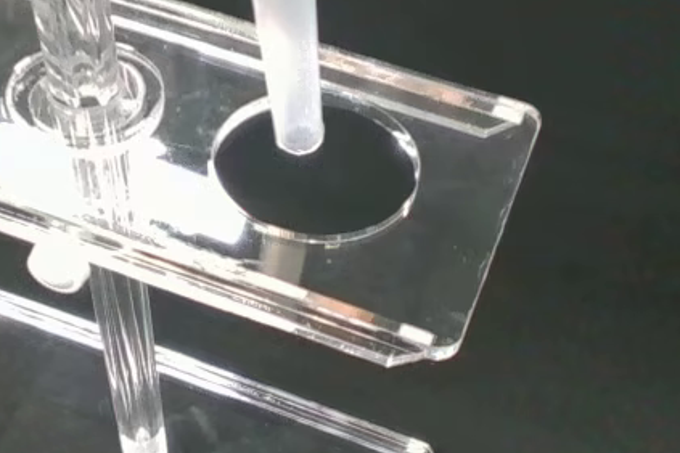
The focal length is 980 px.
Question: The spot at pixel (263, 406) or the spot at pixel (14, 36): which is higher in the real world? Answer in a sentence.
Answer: Of the spot at pixel (263, 406) and the spot at pixel (14, 36), the spot at pixel (14, 36) is higher.

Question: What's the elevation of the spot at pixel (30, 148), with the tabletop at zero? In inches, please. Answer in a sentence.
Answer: Relative to the tabletop, the height of the spot at pixel (30, 148) is 7.1 inches.

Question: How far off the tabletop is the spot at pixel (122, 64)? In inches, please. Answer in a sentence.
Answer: Relative to the tabletop, the height of the spot at pixel (122, 64) is 7.2 inches.

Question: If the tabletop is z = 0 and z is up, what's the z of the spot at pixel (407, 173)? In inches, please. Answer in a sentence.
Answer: Measured up from the tabletop, the spot at pixel (407, 173) is at 7.2 inches.

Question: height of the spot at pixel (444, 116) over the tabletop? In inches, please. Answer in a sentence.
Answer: Relative to the tabletop, the height of the spot at pixel (444, 116) is 7.2 inches.

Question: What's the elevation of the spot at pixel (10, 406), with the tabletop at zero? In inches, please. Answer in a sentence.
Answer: Measured up from the tabletop, the spot at pixel (10, 406) is at 0.0 inches.

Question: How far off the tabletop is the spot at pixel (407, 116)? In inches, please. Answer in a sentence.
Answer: Measured up from the tabletop, the spot at pixel (407, 116) is at 7.2 inches.

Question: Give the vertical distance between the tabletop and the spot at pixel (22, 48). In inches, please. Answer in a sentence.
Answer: Relative to the tabletop, the height of the spot at pixel (22, 48) is 7.1 inches.

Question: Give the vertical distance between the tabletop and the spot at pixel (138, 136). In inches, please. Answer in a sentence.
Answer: The spot at pixel (138, 136) is 7.1 inches above the tabletop.

